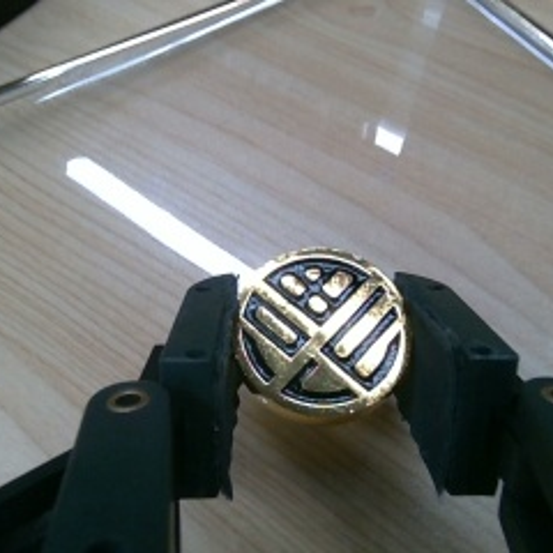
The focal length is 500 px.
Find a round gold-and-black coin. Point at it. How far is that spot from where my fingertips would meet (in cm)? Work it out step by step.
Where the fingertips would meet: at (310, 305), depth: about 11.2 cm
Round gold-and-black coin: at (321, 335), depth: about 7.7 cm
Forward = object depth - fingertip depth = 7.7 - 11.2 = -3.5 cm
Right of the fingertips: about -0.1 cm
Down from the fingertips: about 0.3 cm
Distance = sqrt(forward^2 + right^2 + down^2) = sqrt((-3.5)^2 + (-0.1)^2 + 0.3^2) = 3.5 cm
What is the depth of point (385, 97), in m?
0.158
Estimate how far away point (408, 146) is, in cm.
14.8
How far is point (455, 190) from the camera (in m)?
0.140
